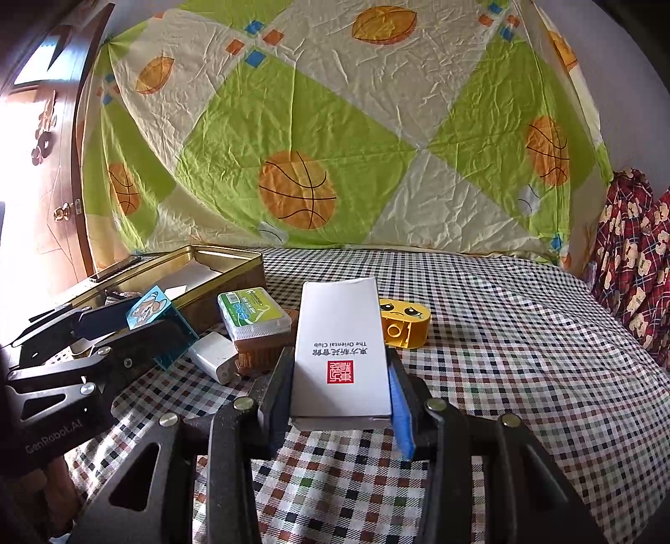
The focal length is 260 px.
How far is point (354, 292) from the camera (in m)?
0.131
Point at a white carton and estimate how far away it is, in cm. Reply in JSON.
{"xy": [339, 347], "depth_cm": 11.0}
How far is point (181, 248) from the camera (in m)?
0.403
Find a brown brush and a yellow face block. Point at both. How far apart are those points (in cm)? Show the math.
Brown brush: at (260, 356), depth: about 18.5 cm
Yellow face block: at (404, 320), depth: about 22.6 cm
Difference in the image plane: about 12.1 cm
Depth difference = 22.6 - 18.5 = 4.1 cm
Total distance = sqrt(difference in the image plane^2 + depth difference^2) = sqrt(12.1^2 + 4.1^2) = 12.8 cm
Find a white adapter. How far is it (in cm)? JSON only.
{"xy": [214, 356], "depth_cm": 19.3}
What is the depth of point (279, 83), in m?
0.372
